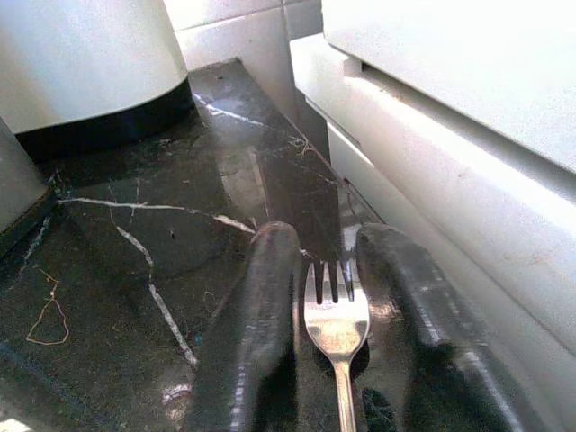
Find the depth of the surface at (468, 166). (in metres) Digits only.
0.180
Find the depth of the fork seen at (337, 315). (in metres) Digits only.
0.117
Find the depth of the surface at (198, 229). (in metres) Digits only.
0.210
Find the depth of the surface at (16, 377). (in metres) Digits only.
0.151
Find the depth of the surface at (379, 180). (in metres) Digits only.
0.281
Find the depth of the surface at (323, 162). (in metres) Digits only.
0.249
